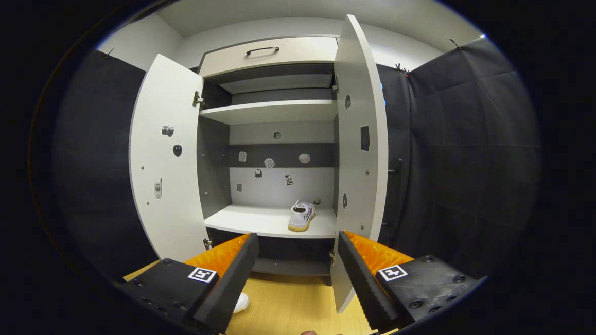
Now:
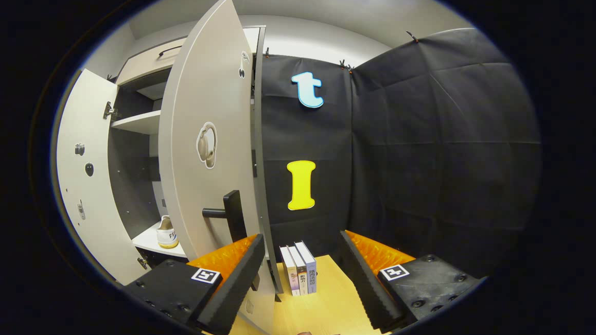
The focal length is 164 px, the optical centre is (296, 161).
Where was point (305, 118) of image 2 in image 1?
hidden
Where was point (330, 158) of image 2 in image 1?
[391, 156]
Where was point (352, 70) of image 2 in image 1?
[407, 73]
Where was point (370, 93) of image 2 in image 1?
[426, 97]
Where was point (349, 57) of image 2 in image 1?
[403, 60]
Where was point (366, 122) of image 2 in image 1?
[424, 123]
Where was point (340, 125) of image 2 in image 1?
[401, 126]
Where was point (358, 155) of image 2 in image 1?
[416, 154]
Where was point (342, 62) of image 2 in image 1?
[398, 66]
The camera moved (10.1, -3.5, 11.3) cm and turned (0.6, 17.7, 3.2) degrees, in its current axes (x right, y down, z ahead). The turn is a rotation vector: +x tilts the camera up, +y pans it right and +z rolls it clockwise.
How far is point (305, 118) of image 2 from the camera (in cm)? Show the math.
Same point in image 1: hidden, so can't triangulate
Depth: about 95.2 cm
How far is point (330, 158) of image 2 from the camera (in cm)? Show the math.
Same point in image 1: (391, 156)
Lens distortion: too large to triangulate
Depth: about 100.6 cm
